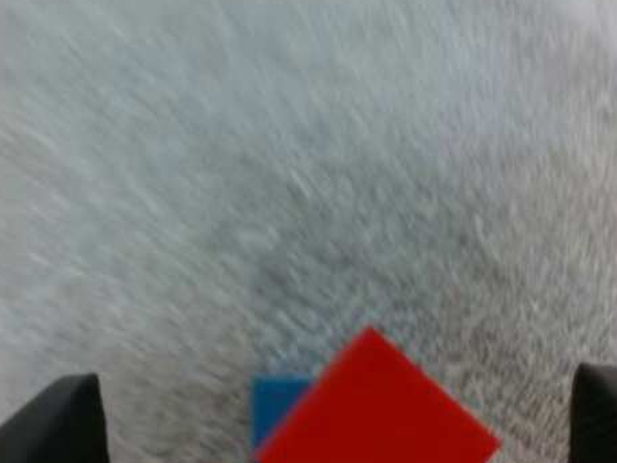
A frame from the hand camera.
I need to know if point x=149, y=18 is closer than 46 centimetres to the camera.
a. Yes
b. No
a
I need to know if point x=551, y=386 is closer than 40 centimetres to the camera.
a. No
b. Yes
b
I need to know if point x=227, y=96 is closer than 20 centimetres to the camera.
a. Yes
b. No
b
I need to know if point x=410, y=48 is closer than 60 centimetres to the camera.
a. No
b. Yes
b
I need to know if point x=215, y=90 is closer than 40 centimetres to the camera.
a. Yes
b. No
a
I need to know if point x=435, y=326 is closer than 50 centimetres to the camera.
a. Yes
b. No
a
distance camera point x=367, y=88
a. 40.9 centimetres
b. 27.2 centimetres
b
